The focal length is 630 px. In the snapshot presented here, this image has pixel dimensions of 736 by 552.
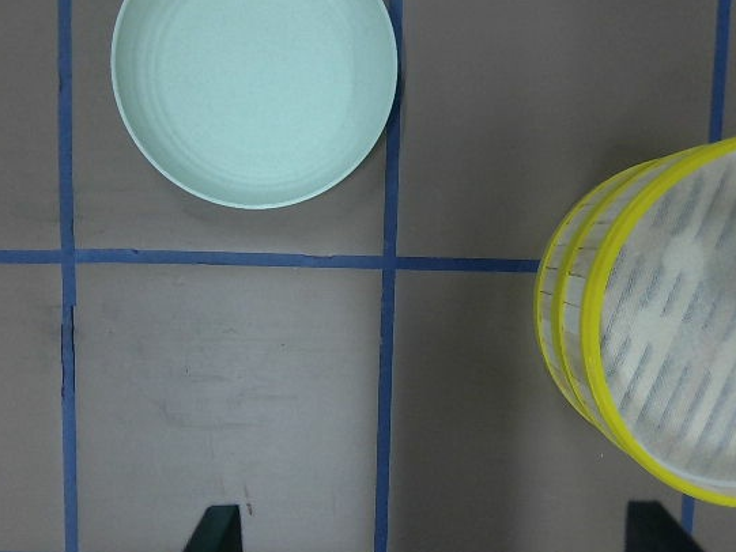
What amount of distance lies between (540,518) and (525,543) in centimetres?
2.3

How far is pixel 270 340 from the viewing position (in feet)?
1.59

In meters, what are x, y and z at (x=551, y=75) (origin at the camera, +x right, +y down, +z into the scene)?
(0.137, -0.149, 0.468)

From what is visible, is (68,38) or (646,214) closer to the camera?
(646,214)

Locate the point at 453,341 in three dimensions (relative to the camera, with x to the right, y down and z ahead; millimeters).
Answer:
(66, 51, 482)

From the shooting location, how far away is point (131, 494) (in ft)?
1.61

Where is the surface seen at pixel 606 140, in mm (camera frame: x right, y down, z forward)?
(179, -102, 471)

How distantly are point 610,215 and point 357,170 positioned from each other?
18.7 cm

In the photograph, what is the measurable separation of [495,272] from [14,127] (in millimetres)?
376

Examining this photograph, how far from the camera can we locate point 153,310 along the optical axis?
0.48 metres

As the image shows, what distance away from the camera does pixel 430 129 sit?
47.2 cm

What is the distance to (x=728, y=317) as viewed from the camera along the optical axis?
391 mm

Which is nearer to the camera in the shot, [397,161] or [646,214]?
[646,214]

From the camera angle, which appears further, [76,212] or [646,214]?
[76,212]

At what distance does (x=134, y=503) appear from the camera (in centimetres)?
49.2

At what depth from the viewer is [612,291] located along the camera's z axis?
1.280 feet

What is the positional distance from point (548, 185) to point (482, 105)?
78mm

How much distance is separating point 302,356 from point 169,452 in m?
0.13

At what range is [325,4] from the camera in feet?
1.52

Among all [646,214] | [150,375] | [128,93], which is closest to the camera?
[646,214]

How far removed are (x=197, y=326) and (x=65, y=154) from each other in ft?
0.53

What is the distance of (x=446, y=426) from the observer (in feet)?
1.59

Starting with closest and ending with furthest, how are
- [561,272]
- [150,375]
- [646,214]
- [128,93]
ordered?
[646,214] < [561,272] < [128,93] < [150,375]
